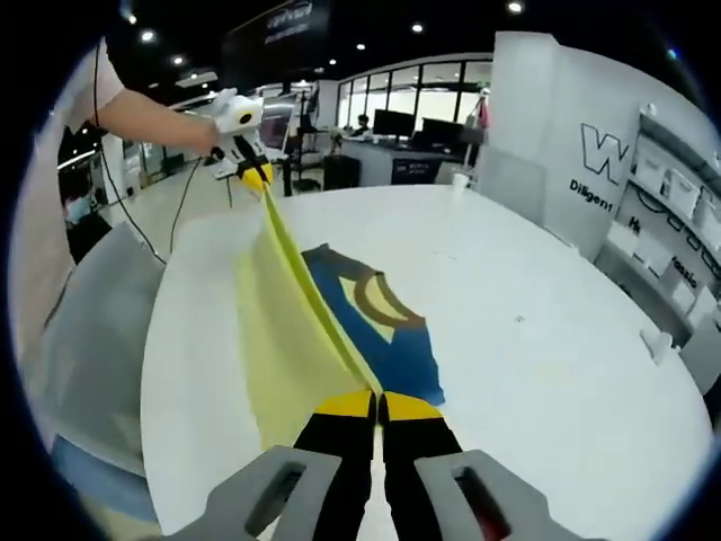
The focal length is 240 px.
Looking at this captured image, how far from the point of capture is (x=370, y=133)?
2.65 metres

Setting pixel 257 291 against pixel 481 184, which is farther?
pixel 481 184

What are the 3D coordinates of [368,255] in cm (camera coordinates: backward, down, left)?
(-47.1, -5.2, 1.0)

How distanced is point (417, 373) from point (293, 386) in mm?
143

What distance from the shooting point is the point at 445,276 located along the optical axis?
43.6 cm

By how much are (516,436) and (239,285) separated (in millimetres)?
466

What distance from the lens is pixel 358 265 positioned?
432 millimetres

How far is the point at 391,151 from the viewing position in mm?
2023

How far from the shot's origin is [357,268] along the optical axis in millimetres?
422

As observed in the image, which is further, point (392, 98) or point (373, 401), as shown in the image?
point (392, 98)

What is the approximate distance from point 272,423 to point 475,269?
1.470 ft

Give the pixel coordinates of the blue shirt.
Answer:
(377, 321)

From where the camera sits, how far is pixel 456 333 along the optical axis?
1.077 feet

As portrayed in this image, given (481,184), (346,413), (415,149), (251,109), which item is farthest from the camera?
(415,149)

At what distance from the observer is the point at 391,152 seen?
2024 millimetres

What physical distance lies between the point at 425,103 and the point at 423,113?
0.21 meters

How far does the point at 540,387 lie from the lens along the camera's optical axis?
0.825 ft

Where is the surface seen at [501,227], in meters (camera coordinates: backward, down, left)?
(-0.687, -0.179, -0.417)
